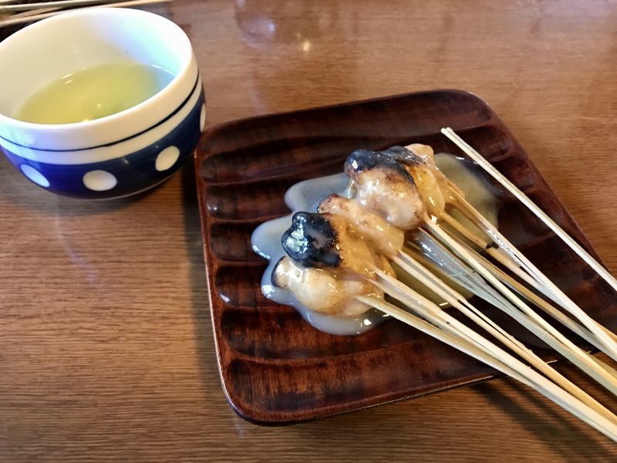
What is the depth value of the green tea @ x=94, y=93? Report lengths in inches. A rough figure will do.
around 13 inches
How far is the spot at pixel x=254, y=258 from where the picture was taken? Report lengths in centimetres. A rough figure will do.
around 30 centimetres
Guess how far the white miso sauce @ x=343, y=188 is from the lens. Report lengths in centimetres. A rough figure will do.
around 32 centimetres
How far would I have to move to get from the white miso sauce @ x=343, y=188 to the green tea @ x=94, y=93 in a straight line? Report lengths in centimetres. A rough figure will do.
around 12 centimetres
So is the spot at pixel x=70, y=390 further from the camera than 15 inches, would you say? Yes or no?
no
